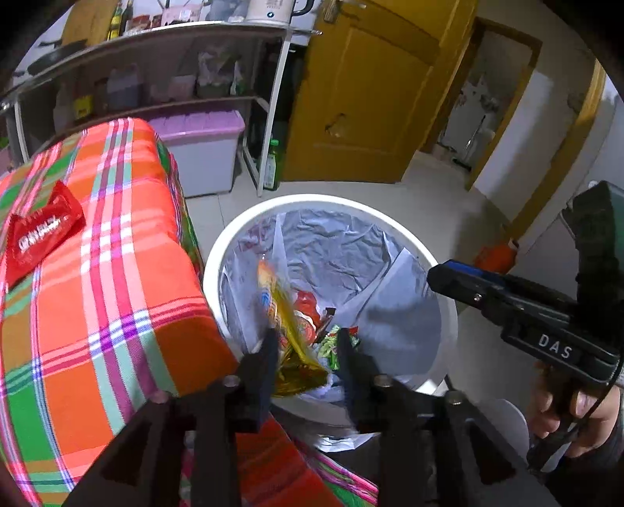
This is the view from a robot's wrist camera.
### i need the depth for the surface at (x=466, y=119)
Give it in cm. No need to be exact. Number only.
205

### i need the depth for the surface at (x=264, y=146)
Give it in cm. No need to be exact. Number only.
80

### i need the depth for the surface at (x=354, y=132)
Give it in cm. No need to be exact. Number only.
100

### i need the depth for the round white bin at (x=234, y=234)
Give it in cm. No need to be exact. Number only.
21

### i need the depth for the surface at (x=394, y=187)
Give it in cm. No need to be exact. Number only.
139

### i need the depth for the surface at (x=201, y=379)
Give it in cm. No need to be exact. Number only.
9

